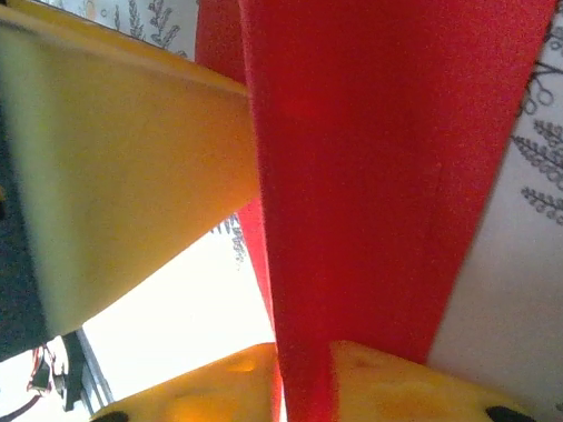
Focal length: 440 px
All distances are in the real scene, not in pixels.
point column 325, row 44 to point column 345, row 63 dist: 5 mm.
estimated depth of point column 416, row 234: 76 mm.
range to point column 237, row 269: 131 mm.
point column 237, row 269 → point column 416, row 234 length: 67 mm.
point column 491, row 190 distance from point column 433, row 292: 21 mm.
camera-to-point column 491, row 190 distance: 67 mm.
